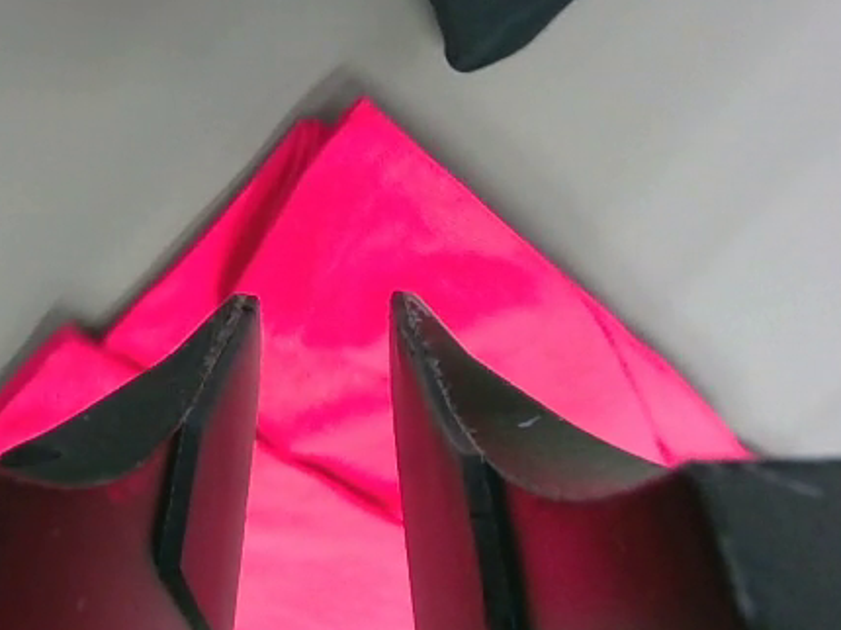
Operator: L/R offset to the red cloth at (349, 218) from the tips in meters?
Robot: right by 0.008 meters
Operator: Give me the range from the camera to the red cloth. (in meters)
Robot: 0.219 meters
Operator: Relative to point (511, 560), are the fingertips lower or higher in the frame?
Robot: higher
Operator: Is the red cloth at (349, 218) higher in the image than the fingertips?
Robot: yes
